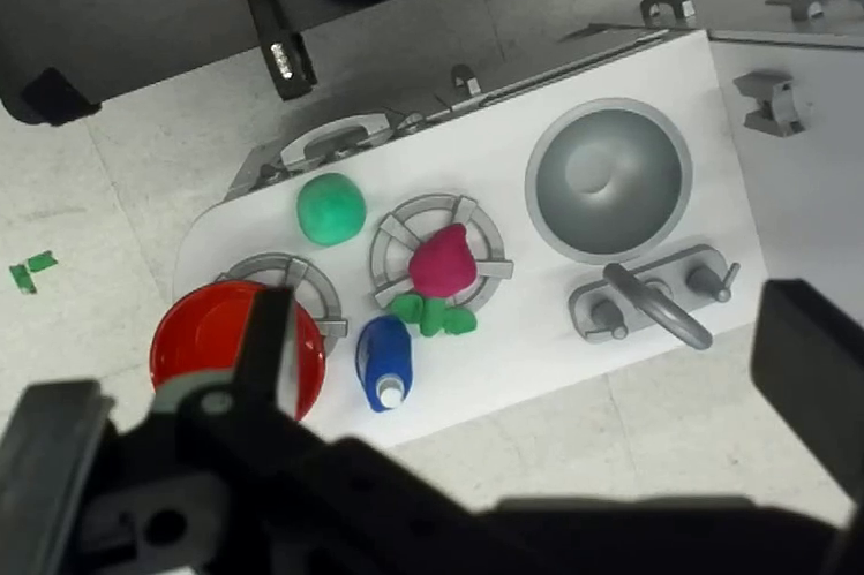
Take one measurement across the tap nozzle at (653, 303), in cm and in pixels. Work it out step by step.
True size ~ 12.2 cm
Edges: (605, 268), (710, 345)
Size in pixels = sqrt((710 - 605)**2 + (345 - 268)**2) = 130 px
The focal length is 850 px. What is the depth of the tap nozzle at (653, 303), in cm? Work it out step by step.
Distance = focal length * true size / size in pixels = 850 * 12.2 / 130 = 79.8 cm
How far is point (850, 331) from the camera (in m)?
0.135
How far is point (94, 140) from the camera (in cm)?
125.3
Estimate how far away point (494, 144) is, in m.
0.839
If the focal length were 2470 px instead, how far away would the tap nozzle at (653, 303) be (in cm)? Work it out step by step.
Distance = focal length * true size / size in pixels = 2470 * 12.2 / 130 = 231.8 cm
